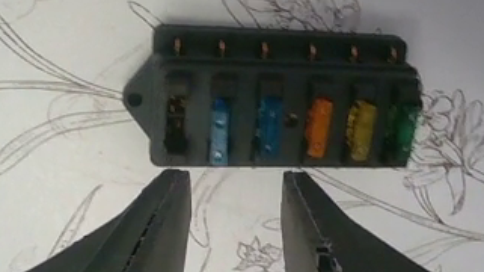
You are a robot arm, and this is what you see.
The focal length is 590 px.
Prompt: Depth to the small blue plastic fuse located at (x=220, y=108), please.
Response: 0.193 meters

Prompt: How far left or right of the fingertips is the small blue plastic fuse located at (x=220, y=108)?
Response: left: 0.002 meters

